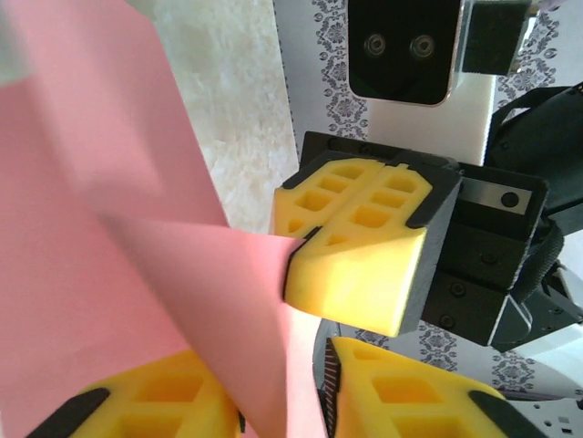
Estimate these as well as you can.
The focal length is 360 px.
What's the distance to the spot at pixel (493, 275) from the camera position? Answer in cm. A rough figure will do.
14 cm

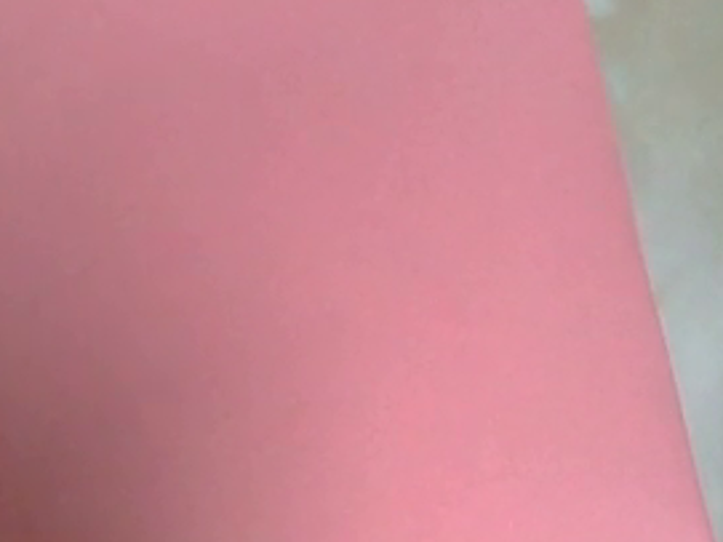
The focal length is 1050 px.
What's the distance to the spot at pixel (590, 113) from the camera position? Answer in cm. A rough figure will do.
12 cm

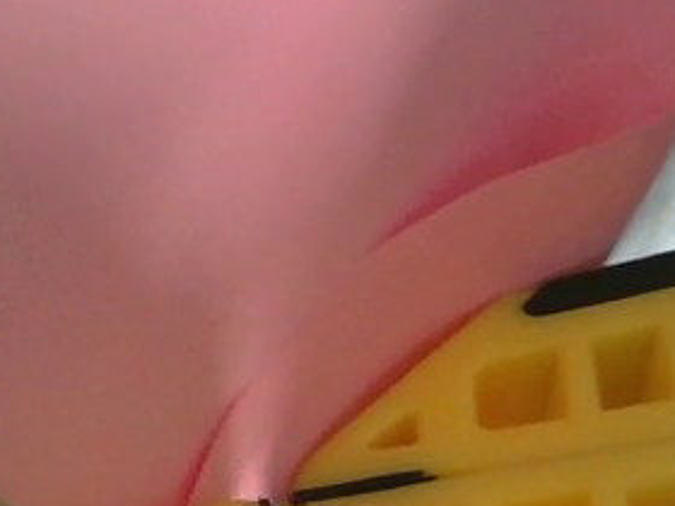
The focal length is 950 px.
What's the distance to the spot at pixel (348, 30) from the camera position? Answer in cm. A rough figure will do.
9 cm

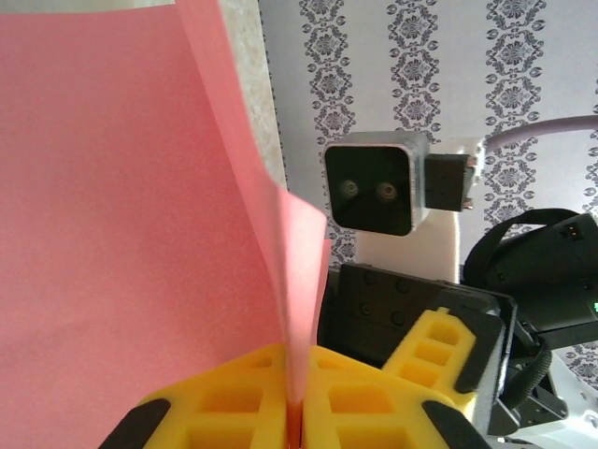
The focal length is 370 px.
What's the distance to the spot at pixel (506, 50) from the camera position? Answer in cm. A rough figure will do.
51 cm

